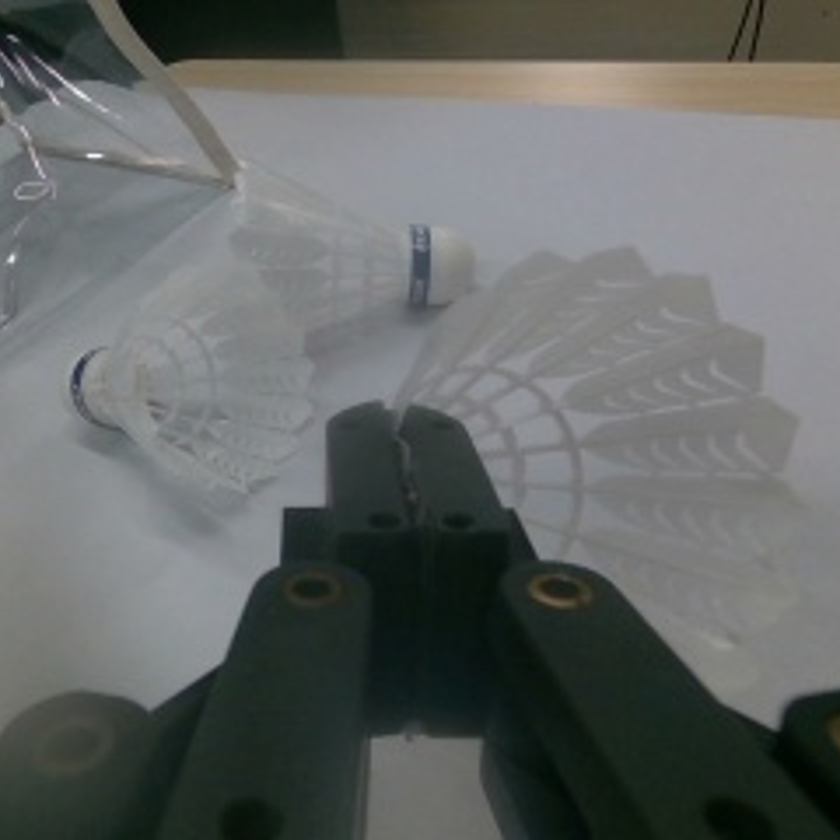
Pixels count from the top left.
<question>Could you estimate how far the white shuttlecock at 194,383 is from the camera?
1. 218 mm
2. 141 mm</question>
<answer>1</answer>
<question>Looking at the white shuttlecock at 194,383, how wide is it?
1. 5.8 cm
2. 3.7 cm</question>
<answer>1</answer>
